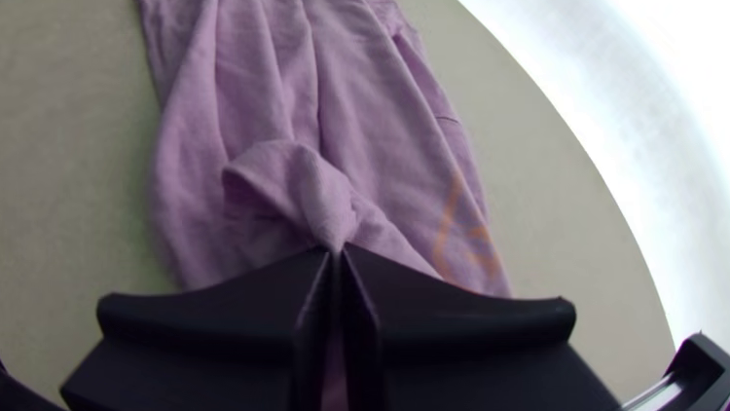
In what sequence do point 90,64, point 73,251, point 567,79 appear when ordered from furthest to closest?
1. point 567,79
2. point 90,64
3. point 73,251

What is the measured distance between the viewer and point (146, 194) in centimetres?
12.3

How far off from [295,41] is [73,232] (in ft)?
0.504

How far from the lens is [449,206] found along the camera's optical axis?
0.159 metres

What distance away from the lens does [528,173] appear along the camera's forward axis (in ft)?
0.794

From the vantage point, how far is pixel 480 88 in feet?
0.883

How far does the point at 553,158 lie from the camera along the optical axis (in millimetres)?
272

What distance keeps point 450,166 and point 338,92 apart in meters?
0.070

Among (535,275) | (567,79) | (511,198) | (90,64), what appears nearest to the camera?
(90,64)

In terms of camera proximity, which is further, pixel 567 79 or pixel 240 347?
pixel 567 79

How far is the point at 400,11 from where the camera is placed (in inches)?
10.86

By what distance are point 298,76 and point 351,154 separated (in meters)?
0.050

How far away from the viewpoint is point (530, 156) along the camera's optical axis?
256mm

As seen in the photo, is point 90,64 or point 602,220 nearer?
point 90,64

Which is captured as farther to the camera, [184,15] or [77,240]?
[184,15]

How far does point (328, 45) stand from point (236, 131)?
0.272ft

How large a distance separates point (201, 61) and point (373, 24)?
11.6 centimetres

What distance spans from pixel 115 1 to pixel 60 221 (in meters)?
0.170

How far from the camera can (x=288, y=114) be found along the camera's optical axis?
0.499 feet

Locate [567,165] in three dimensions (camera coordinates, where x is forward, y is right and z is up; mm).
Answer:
(281, 198, 33)

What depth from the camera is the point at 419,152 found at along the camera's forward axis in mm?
171

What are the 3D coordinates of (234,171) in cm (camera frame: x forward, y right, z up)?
(10.3, -4.3, 1.0)

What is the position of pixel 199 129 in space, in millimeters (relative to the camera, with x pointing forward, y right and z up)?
(124, -69, 30)
